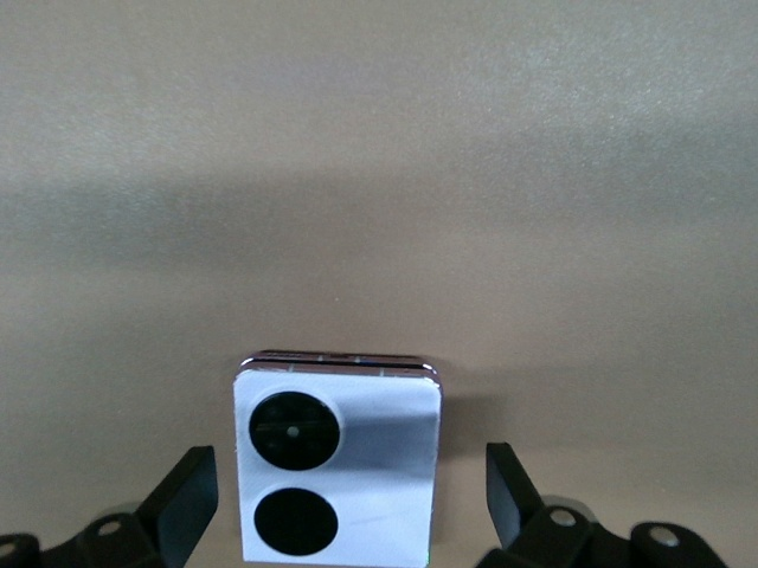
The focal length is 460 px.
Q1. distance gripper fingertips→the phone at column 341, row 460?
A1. approx 0.6 cm

